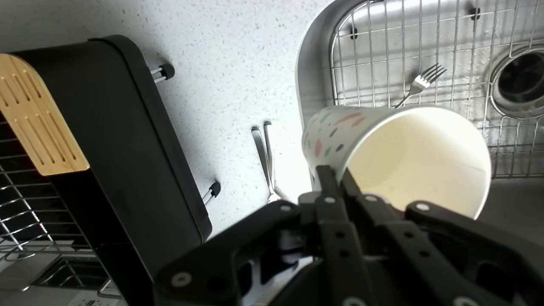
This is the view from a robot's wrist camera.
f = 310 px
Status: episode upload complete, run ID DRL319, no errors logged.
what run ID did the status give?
DRL319
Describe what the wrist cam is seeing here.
A black gripper is at a patterned cup with a pale interior, over the edge of a metal sink with a wire rack in it. Some cutlery lies on the speckled light counter and a fork is on the sink rack. On the left there's a black dish rack with a slotted wooden utensil on top.
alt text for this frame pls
A robot gripper at a patterned cup beside a sink, with cutlery and a dish rack on a pale counter.
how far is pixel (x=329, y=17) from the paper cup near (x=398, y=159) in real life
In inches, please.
approx. 15.4 inches
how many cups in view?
Just one
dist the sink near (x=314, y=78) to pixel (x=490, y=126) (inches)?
approx. 13.9 inches
